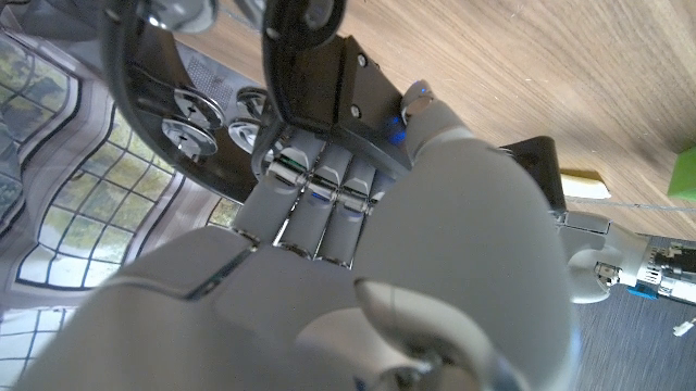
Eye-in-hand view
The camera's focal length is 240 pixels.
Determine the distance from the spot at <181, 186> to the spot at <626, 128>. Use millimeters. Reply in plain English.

808 millimetres

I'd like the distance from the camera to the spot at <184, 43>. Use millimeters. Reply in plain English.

Close to 578 millimetres.

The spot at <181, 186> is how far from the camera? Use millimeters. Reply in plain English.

Maybe 579 millimetres.

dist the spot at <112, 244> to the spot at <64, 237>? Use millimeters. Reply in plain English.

Looks like 75 millimetres.

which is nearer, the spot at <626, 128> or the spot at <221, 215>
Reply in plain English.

The spot at <626, 128> is closer to the camera.

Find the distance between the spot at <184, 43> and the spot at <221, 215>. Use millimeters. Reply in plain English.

The distance is about 390 millimetres.

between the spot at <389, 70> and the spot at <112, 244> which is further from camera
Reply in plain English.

I think the spot at <112, 244>.

